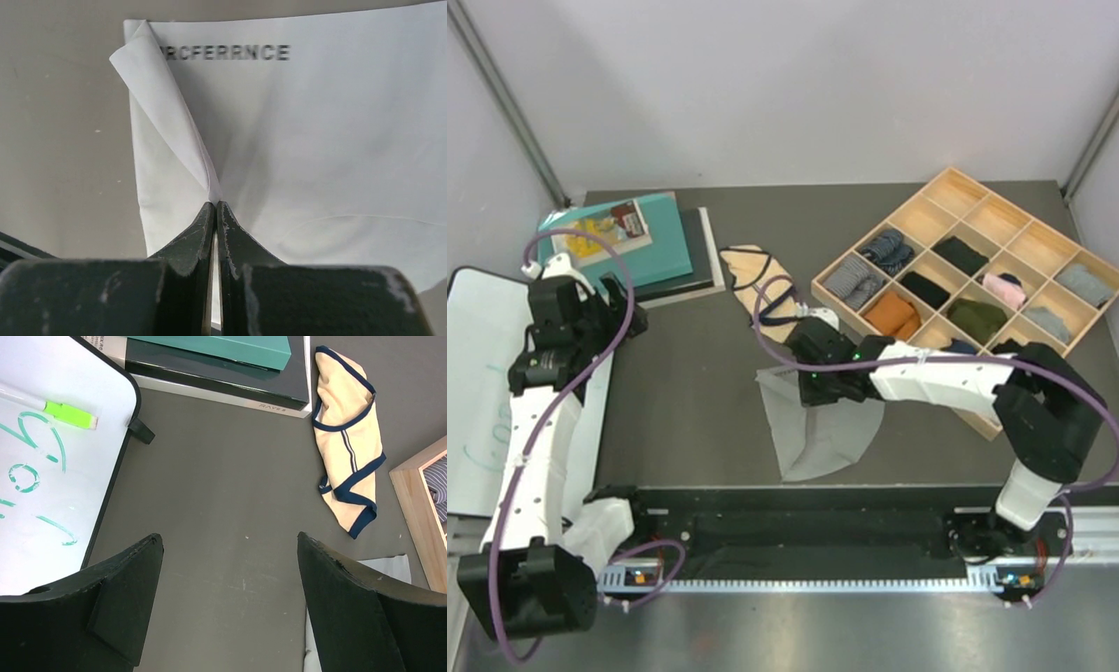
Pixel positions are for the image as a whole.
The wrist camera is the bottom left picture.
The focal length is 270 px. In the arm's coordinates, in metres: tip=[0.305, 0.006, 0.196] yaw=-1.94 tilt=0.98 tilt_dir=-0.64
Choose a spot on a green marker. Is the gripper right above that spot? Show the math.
Green marker: at (70, 413)
Going straight down, the gripper lands at: (173, 529)
Gap right in the image ~ -0.097 m
Gap up in the image ~ 0.096 m
Image right, in the arm's axes = (cos(yaw), sin(yaw)) = (cos(-1.94), sin(-1.94)) = (-0.361, -0.933)
Image up, in the arm's axes = (-sin(yaw), cos(yaw)) = (0.933, -0.361)
Move = gap right * image right + gap up * image up = -0.097 * (-0.361, -0.933) + 0.096 * (0.933, -0.361) = (0.125, 0.056) m
Target = tip + move = (0.305, 0.006) + (0.125, 0.056) = (0.430, 0.062) m
Length of the move = sqrt(0.125**2 + 0.056**2) = 0.137 m
Lined up (within 0.02 m)? 0.137 >= 0.02, so no
